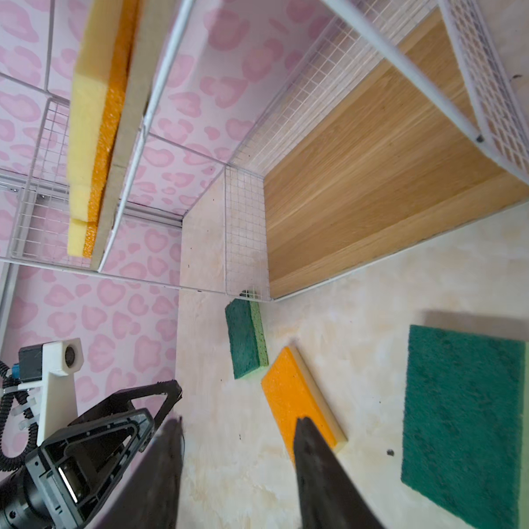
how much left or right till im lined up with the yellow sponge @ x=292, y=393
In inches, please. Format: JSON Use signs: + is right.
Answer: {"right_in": 2.7}
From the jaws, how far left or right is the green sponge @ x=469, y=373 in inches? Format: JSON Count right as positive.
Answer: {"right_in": 6.3}
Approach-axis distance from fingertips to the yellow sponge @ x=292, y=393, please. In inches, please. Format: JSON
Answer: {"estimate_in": 7.4}
